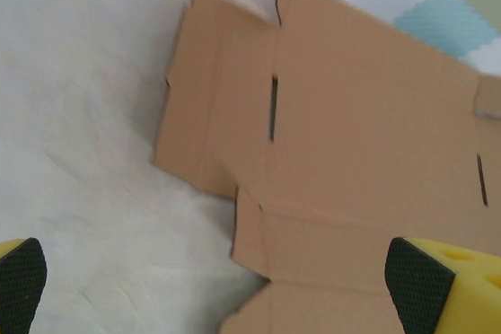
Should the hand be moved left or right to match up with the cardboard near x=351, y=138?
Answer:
Right
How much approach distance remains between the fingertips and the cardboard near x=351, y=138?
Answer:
21.6 centimetres
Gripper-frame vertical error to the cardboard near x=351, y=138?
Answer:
Down 8.1 centimetres
